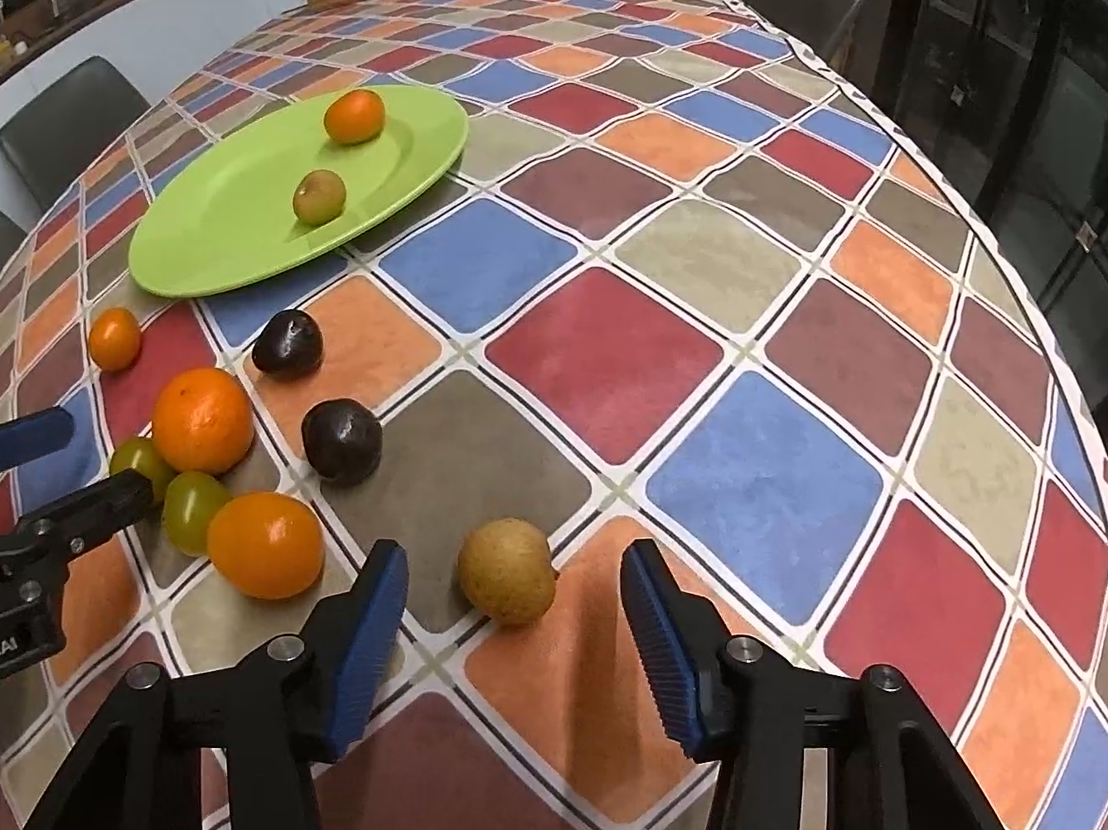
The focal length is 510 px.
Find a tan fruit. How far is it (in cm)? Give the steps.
Pixel: (504, 565)
Opposite edges: (460, 584), (550, 562)
Size in pixels = sqrt((550 - 460)^2 + (584 - 562)^2) = 93 px
Real size ≈ 2.4 cm
Depth = focal length * real size / size in pixels = 510 * 2.4 / 93 = 13.2 cm
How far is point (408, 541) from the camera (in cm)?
15.1
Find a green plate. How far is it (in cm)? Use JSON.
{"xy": [223, 229], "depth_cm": 25.3}
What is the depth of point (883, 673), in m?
0.06
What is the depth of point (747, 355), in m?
0.18
